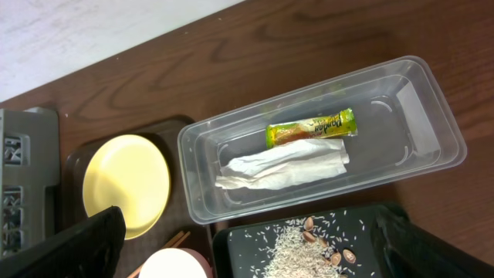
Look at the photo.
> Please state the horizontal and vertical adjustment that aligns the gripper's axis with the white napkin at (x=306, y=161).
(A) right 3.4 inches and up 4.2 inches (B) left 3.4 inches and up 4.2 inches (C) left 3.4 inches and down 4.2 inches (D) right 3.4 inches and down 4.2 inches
(D)
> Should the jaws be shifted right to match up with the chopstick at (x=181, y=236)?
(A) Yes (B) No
(B)
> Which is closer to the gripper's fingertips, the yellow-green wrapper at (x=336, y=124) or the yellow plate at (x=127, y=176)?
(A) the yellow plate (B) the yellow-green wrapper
(B)
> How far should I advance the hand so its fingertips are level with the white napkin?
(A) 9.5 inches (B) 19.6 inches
(A)
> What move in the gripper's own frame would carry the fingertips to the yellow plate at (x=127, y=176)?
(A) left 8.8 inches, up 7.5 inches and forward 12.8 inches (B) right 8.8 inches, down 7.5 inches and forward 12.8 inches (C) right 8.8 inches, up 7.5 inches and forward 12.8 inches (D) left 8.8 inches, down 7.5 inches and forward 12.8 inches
(D)
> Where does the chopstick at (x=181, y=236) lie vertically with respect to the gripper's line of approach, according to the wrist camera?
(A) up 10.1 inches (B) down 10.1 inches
(B)
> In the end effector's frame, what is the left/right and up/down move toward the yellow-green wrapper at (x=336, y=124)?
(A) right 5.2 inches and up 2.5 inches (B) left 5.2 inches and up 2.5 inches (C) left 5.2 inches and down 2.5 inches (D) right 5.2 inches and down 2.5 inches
(D)
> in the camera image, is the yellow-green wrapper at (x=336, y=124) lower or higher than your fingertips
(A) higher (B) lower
(A)
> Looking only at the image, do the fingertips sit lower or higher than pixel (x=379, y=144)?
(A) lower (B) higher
(A)
